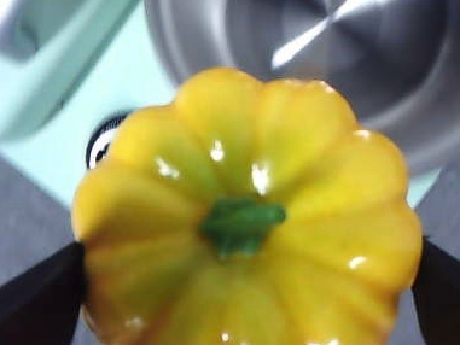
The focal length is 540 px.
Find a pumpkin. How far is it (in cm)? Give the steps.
Location: (245, 234)
Edges: (83, 243), (420, 243)
Apparent span = 420 - 83 = 337 px
True span: about 6.6 cm
Distance from the camera = focal length * true span / apparent span = 540 * 6.6 / 337 = 10.6 cm
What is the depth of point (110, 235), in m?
0.104
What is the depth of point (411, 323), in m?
0.343
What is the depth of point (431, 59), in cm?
23.8
